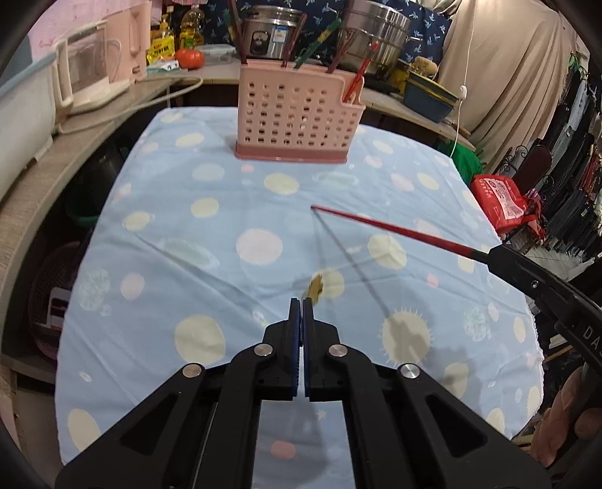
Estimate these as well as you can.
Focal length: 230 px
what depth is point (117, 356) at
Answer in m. The depth is 0.138 meters.
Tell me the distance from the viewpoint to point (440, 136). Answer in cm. Maybe 77.1 centimeters.
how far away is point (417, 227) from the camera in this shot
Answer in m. It's 0.305 meters away.
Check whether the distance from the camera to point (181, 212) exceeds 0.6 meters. Nope.
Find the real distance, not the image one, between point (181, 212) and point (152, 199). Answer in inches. About 2.1 inches apart.
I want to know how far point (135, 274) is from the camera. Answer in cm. I'd estimate 18.8 centimeters.
